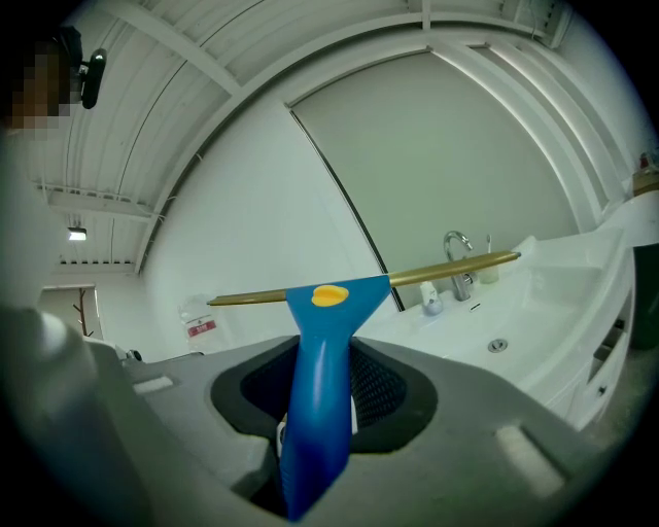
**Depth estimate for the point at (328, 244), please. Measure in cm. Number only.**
69.8

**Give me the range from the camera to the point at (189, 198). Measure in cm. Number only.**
116.8

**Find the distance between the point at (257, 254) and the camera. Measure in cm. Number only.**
84.3

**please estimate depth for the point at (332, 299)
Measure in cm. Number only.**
11.1

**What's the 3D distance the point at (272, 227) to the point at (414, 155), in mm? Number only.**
862

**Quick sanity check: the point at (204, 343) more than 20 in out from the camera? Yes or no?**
Yes

